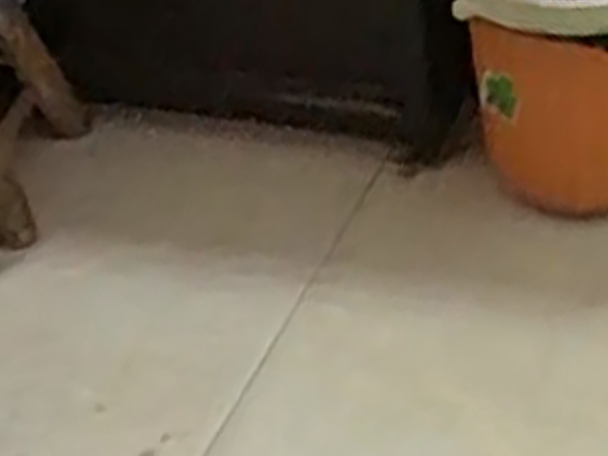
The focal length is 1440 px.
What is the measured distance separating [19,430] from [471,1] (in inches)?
22.74

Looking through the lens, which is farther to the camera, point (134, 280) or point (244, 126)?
point (244, 126)

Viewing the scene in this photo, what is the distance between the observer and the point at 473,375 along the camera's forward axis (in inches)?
51.52

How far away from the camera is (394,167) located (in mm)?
1584

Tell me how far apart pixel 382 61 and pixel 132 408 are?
19.43 inches

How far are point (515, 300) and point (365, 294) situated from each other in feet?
0.48

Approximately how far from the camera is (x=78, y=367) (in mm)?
1369

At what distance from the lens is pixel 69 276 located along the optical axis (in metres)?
1.48

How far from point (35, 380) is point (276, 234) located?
0.34 m

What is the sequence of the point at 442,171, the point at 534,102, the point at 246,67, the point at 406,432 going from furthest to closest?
the point at 246,67
the point at 442,171
the point at 534,102
the point at 406,432

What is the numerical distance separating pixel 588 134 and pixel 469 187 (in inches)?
6.53

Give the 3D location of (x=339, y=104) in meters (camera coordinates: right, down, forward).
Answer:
(0.041, -0.142, 1.655)

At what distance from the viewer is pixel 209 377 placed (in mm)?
1327

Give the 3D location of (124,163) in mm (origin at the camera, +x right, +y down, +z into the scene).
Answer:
(-207, -75, 1683)

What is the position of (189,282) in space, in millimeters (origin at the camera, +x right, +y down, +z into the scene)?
(-115, 55, 1460)

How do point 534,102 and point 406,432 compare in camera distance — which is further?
point 534,102

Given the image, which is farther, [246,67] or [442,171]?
[246,67]

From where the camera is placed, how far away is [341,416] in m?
1.28

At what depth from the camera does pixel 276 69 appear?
1.72 m

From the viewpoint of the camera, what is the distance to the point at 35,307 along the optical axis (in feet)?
4.71

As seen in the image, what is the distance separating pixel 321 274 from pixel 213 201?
0.770ft

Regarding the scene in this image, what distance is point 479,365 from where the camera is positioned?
4.342 ft

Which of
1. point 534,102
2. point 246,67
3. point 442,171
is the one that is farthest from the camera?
point 246,67
